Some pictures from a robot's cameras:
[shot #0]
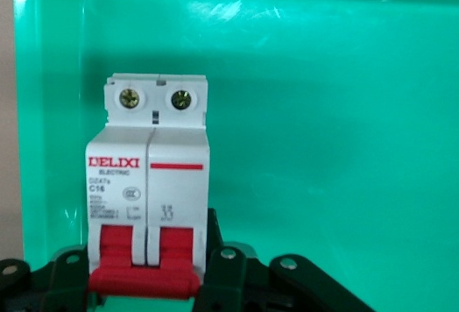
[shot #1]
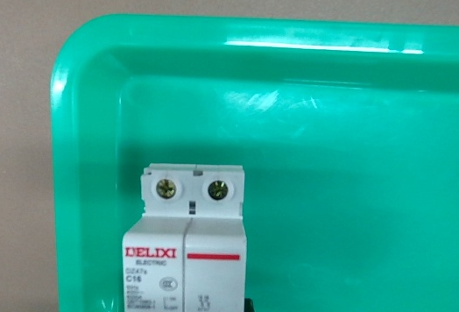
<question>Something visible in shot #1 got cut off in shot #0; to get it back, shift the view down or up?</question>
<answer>Up.</answer>
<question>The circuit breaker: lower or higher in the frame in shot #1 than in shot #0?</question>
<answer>Lower.</answer>
